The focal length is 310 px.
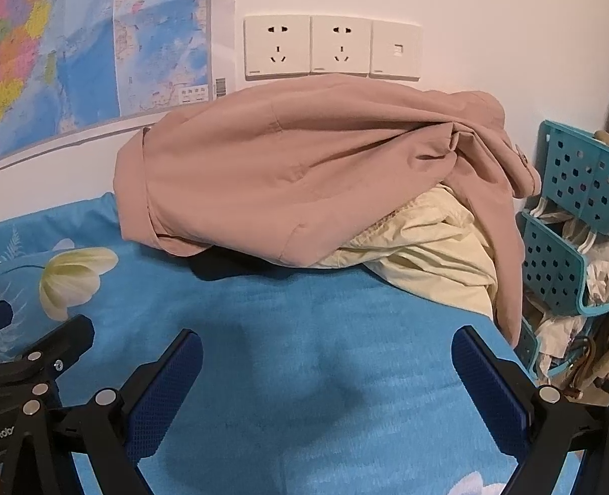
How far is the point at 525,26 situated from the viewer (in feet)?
1.137

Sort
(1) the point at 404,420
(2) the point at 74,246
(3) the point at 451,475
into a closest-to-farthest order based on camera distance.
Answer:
(3) the point at 451,475, (1) the point at 404,420, (2) the point at 74,246

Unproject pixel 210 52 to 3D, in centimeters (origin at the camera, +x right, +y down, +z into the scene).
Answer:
(-12.5, -24.9, 33.2)

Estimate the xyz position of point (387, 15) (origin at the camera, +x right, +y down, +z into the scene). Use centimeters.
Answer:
(11.2, -32.6, 33.8)

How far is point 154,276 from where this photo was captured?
0.343 meters

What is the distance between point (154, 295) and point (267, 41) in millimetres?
342

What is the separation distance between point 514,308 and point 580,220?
339 millimetres

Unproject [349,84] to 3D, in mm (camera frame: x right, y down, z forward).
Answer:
(48, -181, 312)

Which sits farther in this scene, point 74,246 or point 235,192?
point 74,246

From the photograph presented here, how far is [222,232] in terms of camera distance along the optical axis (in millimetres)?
274

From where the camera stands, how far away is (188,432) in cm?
20.7

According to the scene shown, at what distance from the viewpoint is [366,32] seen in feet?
1.144

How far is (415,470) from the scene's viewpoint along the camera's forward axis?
17.3 centimetres

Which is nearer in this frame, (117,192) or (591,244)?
(117,192)

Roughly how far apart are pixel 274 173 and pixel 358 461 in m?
0.268

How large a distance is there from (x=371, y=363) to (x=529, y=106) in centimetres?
56.3

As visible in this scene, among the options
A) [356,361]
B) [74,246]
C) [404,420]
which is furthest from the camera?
[74,246]

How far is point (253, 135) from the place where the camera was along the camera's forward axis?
0.983 feet

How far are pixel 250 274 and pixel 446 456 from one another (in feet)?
0.891

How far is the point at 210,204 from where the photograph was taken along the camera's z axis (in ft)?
0.986

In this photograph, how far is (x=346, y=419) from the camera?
0.219m

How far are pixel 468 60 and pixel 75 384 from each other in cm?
67.2

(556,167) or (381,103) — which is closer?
(381,103)
